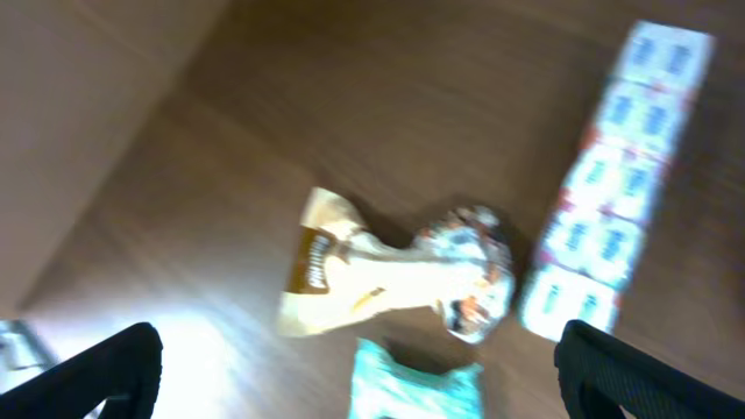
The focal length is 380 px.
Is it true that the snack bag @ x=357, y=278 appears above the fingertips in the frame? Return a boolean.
true

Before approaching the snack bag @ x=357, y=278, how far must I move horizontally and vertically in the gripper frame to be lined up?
1.4cm to the left / 14.5cm down

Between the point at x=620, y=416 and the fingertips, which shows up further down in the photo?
the point at x=620, y=416

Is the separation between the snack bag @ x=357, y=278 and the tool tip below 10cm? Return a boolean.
false

